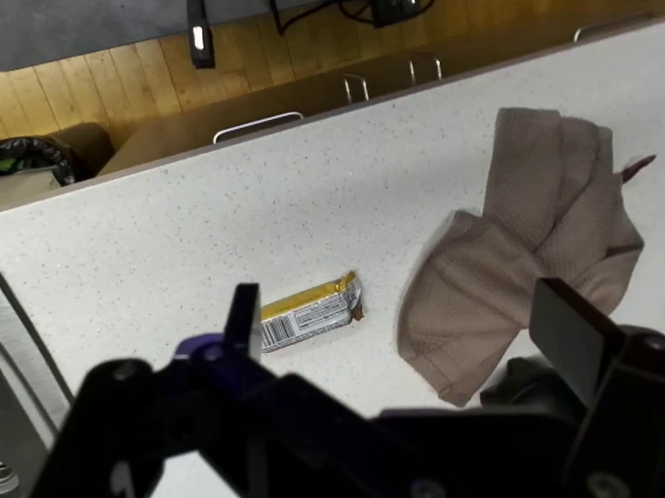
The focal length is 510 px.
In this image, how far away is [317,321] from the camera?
495 millimetres

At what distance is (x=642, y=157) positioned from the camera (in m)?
0.541

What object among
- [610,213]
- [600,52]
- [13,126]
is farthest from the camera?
[13,126]

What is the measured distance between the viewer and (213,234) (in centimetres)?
46.6

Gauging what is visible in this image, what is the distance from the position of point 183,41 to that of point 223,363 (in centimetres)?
124.6

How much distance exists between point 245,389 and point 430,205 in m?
0.431

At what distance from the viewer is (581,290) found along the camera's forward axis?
517 millimetres

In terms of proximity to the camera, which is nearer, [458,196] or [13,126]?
[458,196]

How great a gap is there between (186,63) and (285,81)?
0.802 feet

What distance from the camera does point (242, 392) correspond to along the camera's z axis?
0.097 metres

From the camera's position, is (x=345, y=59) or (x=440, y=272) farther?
(x=345, y=59)

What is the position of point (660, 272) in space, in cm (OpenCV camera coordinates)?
(37.6, 2.7, 60.7)

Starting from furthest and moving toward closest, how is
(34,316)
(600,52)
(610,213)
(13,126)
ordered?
(13,126) > (610,213) > (600,52) > (34,316)

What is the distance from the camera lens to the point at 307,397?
91 mm

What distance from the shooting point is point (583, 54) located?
1.588ft

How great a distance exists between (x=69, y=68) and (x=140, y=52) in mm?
168

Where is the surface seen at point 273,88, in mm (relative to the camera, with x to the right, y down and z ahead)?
(-143, -384, 1199)

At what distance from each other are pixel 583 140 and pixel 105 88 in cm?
108.1

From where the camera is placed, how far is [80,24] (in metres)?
0.440

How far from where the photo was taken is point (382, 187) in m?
0.488

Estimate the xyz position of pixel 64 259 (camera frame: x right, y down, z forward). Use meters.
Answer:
(-0.241, 0.009, 0.442)

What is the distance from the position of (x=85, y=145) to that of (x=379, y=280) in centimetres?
78.5

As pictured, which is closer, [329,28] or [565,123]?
[565,123]
